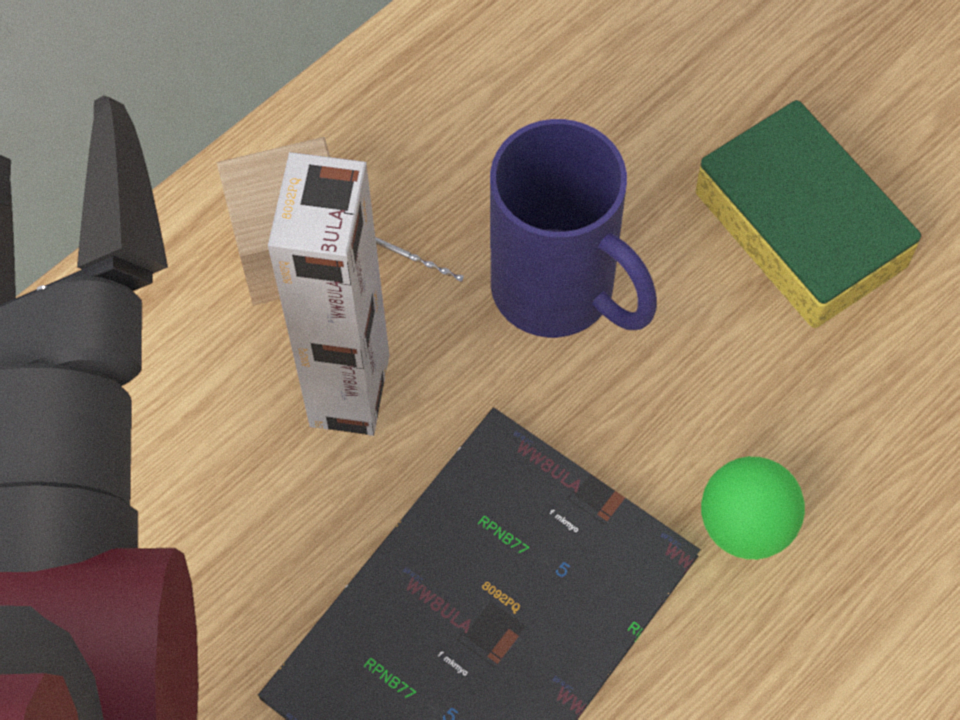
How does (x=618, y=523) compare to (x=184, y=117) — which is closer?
(x=618, y=523)

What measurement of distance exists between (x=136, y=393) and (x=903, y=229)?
426 mm

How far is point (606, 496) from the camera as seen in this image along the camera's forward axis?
0.966 metres

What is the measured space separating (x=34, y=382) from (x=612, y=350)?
369mm

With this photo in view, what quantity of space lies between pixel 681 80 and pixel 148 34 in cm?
65.2

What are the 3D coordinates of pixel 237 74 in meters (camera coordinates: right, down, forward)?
(-0.228, -0.268, 1.738)

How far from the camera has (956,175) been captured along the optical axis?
41.71 inches

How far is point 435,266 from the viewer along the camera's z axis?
1033 mm

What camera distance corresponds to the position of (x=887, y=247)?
99.9 centimetres

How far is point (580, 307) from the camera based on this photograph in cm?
99.0

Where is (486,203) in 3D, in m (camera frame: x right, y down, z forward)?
(0.004, -0.089, 1.054)

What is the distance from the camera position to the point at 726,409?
999 millimetres

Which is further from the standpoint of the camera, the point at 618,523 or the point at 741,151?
the point at 741,151

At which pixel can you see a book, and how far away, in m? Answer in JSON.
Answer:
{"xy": [489, 595], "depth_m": 0.943}

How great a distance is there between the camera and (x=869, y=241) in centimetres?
100.0

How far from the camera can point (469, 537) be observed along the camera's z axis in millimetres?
957

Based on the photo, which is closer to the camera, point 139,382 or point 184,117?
point 139,382

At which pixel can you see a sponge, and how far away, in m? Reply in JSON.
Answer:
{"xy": [806, 213], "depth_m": 1.008}

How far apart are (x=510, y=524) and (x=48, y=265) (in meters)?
0.889
